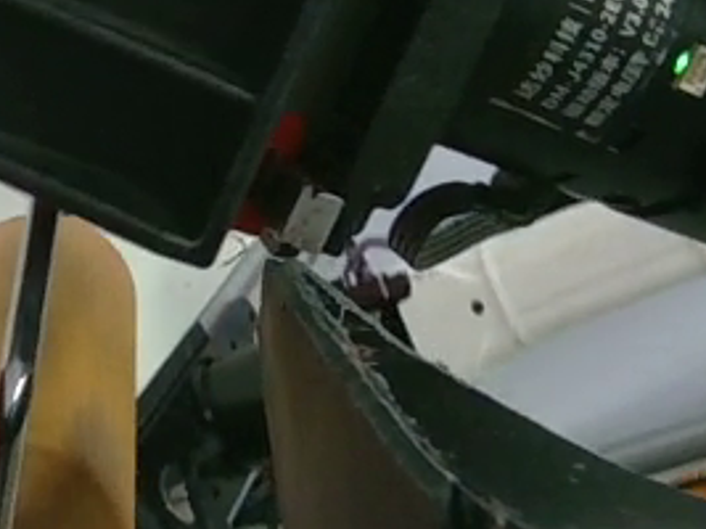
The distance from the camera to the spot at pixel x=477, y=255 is 56.3 cm.
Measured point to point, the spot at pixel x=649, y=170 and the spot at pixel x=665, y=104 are 1.3 cm apart.
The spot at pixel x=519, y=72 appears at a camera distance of 17.7 cm.
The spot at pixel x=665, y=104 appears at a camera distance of 18.6 cm.
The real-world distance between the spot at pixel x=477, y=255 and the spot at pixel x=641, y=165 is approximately 36.9 cm.
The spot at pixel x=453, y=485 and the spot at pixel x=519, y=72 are 10.7 cm apart.
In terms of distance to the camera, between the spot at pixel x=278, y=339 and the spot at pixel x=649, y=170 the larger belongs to the spot at pixel x=649, y=170.
